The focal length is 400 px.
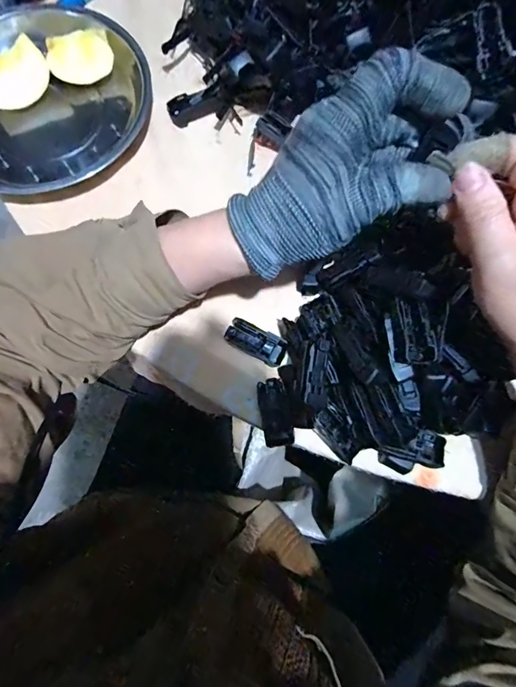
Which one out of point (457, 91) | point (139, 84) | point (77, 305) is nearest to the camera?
point (457, 91)

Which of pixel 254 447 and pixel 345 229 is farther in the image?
pixel 254 447

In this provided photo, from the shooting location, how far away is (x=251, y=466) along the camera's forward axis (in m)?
0.542

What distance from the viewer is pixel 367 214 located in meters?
0.209

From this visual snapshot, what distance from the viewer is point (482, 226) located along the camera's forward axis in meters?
0.198

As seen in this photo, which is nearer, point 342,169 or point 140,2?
point 342,169

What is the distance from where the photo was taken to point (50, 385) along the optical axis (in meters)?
0.276

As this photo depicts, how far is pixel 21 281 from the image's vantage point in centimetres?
24.2

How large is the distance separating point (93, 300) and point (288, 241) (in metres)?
0.124

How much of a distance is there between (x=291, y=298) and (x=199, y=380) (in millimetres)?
96

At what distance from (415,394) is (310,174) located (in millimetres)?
157

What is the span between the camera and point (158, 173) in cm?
35.0

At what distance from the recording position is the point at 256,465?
54.7 centimetres

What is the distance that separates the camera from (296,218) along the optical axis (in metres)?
0.206

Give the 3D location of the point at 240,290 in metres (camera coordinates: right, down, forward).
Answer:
(-0.014, -0.042, 0.318)

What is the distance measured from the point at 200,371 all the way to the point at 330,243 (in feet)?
0.466

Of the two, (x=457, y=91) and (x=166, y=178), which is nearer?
(x=457, y=91)

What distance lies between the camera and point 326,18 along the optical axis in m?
0.311

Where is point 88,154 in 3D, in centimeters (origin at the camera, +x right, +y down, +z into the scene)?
(-14.8, -16.4, 35.1)

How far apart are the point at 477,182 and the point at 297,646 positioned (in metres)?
0.303

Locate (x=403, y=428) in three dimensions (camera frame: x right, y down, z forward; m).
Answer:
(0.092, 0.054, 0.255)

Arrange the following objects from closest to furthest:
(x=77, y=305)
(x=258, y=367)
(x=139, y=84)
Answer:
(x=77, y=305) → (x=258, y=367) → (x=139, y=84)

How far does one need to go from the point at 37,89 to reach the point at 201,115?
144 millimetres
